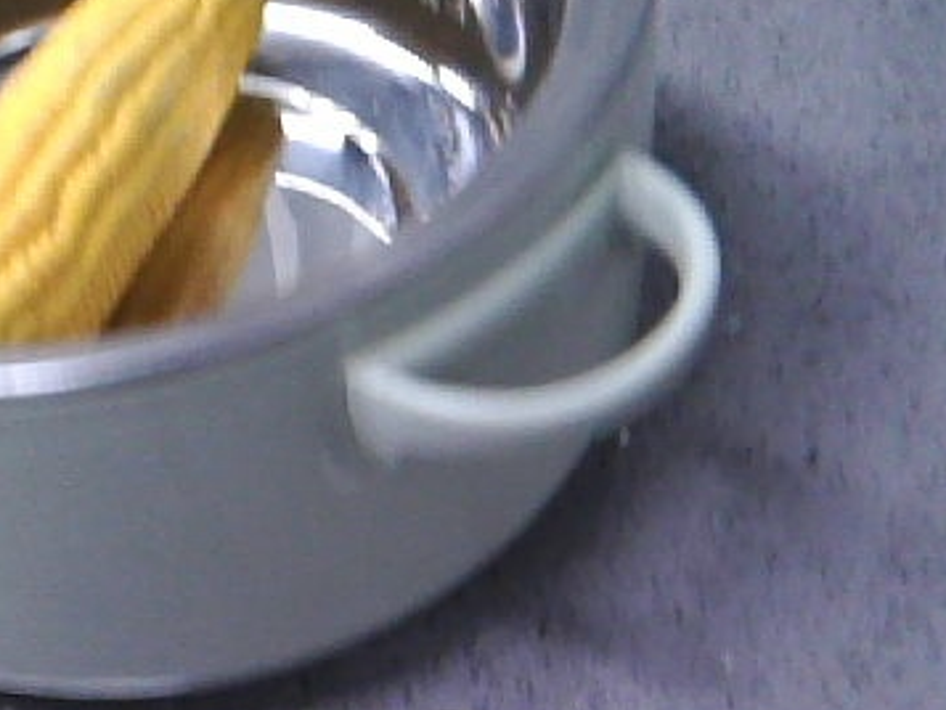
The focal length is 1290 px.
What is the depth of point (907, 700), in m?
0.30
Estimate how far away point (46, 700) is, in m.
0.31
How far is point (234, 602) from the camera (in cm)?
25.6
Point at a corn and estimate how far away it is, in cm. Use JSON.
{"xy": [38, 218], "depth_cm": 27.1}
